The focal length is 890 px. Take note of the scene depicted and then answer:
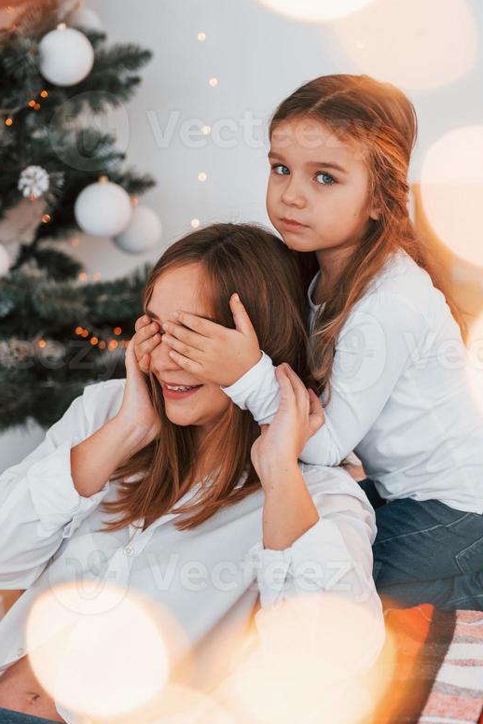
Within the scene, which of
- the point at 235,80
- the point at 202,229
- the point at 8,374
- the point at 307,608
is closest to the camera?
the point at 307,608

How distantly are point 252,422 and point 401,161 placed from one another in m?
0.49

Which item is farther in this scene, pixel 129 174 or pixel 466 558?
pixel 129 174

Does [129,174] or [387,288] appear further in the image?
[129,174]

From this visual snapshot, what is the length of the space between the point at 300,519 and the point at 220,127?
2.00 m

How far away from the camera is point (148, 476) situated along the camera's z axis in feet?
4.17

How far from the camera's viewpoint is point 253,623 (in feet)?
3.88

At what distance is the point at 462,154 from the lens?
263 centimetres

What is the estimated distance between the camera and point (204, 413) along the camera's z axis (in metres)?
1.23

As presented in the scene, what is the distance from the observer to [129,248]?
2414 mm

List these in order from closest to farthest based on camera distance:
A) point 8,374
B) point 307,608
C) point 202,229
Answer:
point 307,608, point 202,229, point 8,374

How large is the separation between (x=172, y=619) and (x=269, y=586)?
18cm

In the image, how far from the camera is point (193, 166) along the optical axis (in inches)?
113

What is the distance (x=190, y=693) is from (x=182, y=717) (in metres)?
0.12

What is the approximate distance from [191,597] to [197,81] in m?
2.03

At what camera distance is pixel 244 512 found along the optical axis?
4.01 feet

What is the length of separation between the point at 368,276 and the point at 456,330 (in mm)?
179

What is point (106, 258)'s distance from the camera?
293cm

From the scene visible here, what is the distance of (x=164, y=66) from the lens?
9.19 feet

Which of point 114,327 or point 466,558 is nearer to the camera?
point 466,558

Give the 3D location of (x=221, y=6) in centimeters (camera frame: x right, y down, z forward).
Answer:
(-6, -110, 275)

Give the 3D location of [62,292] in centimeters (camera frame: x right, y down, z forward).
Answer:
(-46, -18, 226)

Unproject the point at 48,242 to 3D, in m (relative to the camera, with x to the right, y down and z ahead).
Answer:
(-0.61, -0.38, 2.80)
